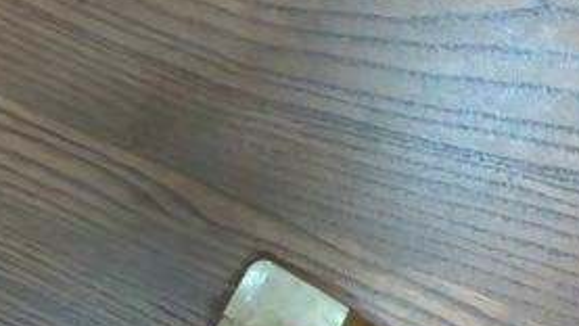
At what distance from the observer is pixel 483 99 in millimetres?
272

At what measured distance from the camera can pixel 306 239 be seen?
0.280 metres

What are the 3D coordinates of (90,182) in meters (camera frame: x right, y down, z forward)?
(-0.082, 0.008, 0.279)

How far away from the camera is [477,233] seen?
278 millimetres

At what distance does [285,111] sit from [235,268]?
0.068m

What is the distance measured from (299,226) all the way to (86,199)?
0.088 meters

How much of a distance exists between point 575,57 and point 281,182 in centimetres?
12.8

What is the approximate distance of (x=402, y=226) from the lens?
0.278 metres

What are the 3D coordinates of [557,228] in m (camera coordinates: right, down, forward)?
(0.108, 0.026, 0.277)

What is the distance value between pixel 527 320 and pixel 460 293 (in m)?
0.030

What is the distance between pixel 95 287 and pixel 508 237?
17.1cm

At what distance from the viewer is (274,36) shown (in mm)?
270

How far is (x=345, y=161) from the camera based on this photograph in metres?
0.276

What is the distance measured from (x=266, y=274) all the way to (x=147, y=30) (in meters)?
0.109

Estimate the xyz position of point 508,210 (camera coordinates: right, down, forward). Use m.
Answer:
(0.089, 0.019, 0.277)

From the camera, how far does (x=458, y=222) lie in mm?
278

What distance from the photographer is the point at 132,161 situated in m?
0.277

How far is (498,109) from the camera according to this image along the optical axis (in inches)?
10.71
